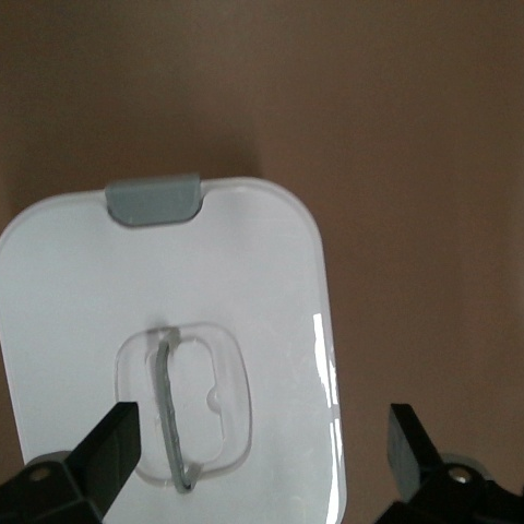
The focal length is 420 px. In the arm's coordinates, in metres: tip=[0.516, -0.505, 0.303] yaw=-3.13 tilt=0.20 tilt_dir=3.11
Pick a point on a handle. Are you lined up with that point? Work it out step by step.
Handle: at (167, 409)
Going straight down, the gripper lands at: (235, 331)
Offset right in the picture ≈ -0.051 m
Offset up in the picture ≈ -0.050 m
Picture right, in the arm's axes = (cos(yaw), sin(yaw)) = (cos(-3.13), sin(-3.13)) = (-1.000, -0.012)
Picture up, in the arm's axes = (-sin(yaw), cos(yaw)) = (0.012, -1.000)
Move = offset right × picture right + offset up × picture up = -0.051 × (-1.000, -0.012) + (-0.050) × (0.012, -1.000) = (0.050, 0.051) m
Goal = tip + move = (0.516, -0.505) + (0.050, 0.051) = (0.566, -0.454) m
Length of the move = √(0.050² + 0.051²) = 0.071 m
Lined up (within 0.02 m)? 0.071 ≥ 0.02, so no
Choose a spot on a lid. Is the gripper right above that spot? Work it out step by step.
Lid: at (69, 283)
Going straight down, the gripper lands at: (235, 331)
Offset right in the picture ≈ -0.113 m
Offset up in the picture ≈ 0.042 m
Picture right, in the arm's axes = (cos(yaw), sin(yaw)) = (cos(-3.13), sin(-3.13)) = (-1.000, -0.012)
Picture up, in the arm's axes = (-sin(yaw), cos(yaw)) = (0.012, -1.000)
Move = offset right × picture right + offset up × picture up = -0.113 × (-1.000, -0.012) + 0.042 × (0.012, -1.000) = (0.114, -0.041) m
Goal = tip + move = (0.516, -0.505) + (0.114, -0.041) = (0.630, -0.546) m
Length of the move = √(0.114² + (-0.041)²) = 0.121 m
Lined up (within 0.02 m)? 0.121 ≥ 0.02, so no
